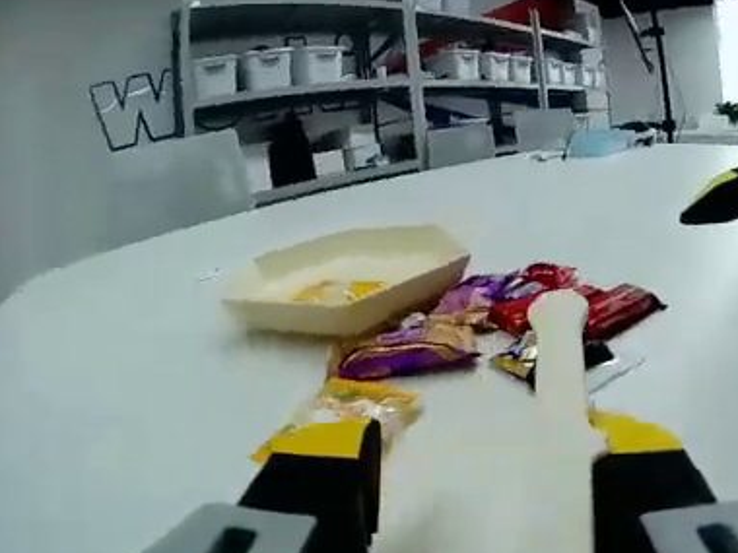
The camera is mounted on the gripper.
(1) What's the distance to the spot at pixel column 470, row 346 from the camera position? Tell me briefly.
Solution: Around 23.1 centimetres.
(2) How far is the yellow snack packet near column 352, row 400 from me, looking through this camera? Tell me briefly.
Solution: The camera is 18.4 centimetres from the yellow snack packet near column 352, row 400.
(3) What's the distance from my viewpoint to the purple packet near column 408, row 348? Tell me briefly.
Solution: Around 22.0 centimetres.
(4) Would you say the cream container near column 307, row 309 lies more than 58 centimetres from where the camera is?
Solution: no
